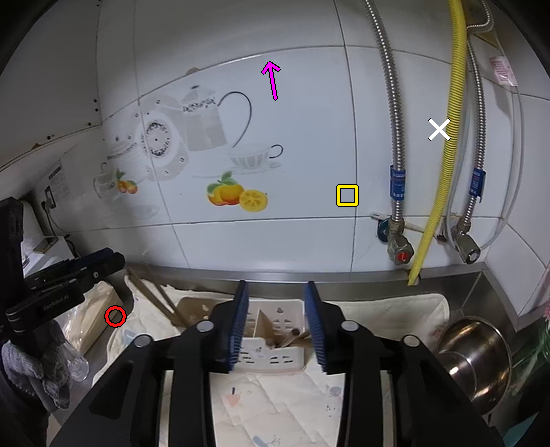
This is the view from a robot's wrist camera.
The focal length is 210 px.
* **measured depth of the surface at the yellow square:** 290 mm
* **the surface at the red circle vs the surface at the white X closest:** the surface at the white X
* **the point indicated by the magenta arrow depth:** 210 mm
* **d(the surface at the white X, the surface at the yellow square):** 179 mm
